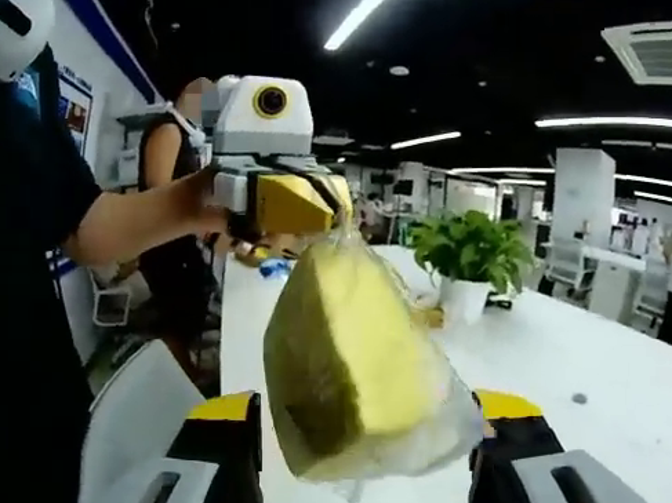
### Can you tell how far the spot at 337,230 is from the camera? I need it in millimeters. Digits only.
111

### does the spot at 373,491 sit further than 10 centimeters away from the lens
Yes.

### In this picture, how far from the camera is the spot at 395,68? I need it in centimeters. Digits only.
298.4

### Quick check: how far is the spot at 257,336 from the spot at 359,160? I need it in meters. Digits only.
5.783

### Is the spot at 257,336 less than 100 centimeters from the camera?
Yes.

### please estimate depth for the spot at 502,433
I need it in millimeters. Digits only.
65

